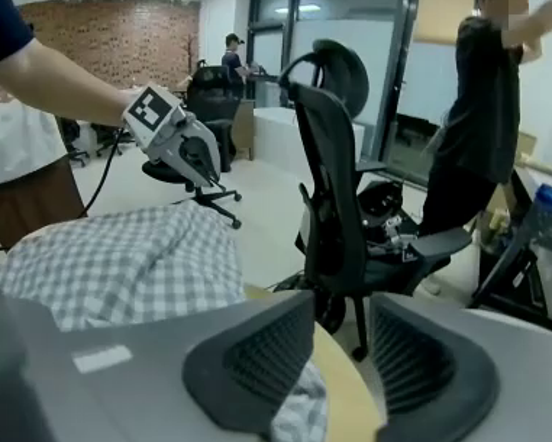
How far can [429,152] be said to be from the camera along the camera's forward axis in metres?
2.04

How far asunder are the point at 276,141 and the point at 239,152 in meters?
0.59

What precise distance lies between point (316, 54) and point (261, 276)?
47.64 inches

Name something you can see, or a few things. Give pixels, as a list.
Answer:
- chair [338, 186]
- standing person [481, 113]

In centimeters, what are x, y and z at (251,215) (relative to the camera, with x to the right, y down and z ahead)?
(-20.5, -4.6, 187.5)

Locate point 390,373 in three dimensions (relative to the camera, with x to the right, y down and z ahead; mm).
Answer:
(49, 77, 88)

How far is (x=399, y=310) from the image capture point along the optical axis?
83 millimetres

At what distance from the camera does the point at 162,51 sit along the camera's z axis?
3.27m

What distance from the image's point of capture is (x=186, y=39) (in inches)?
132.43

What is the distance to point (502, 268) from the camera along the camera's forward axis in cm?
56.4

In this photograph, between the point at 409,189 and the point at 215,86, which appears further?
the point at 409,189

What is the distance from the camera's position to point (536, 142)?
2.721ft

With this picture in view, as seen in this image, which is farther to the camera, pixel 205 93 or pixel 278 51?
pixel 278 51

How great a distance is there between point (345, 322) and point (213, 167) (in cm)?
100.4

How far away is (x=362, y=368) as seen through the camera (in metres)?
0.87

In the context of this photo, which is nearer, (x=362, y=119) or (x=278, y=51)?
(x=362, y=119)

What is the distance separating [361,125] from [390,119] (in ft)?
1.20

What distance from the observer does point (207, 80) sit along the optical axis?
62.43 inches
